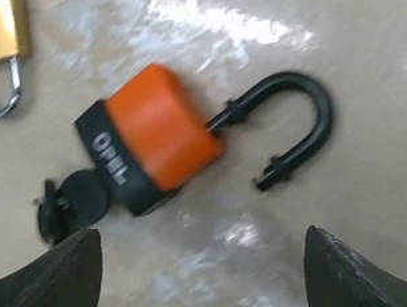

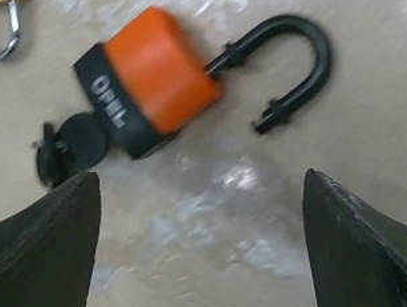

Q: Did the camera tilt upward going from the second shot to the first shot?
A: Yes.
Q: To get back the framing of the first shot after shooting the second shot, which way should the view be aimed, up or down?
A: Up.
